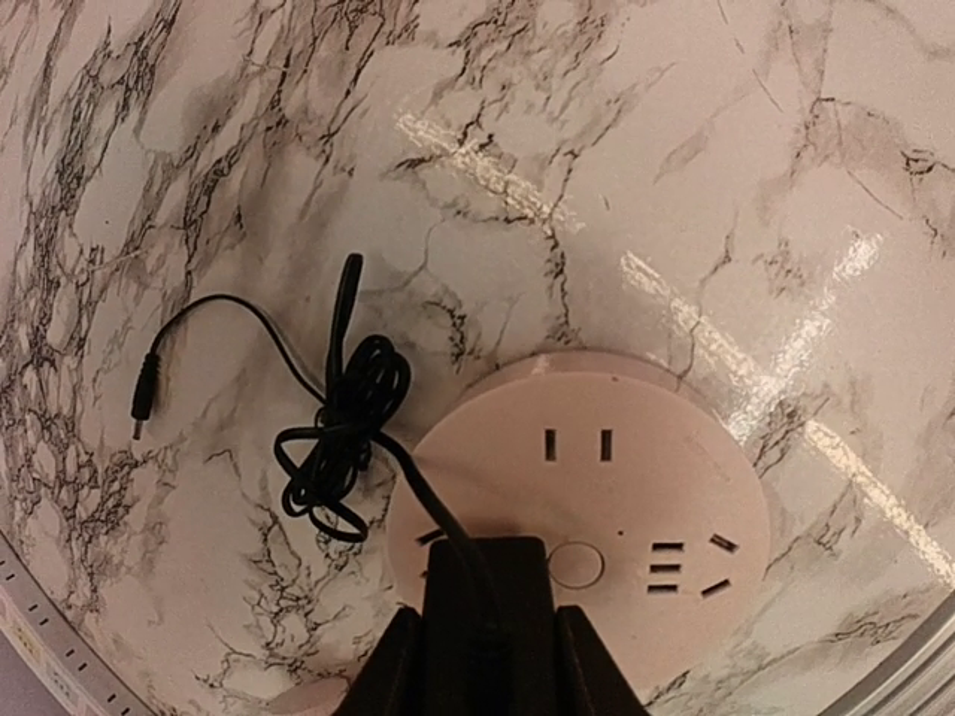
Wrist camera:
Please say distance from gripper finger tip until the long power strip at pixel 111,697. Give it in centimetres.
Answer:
33 centimetres
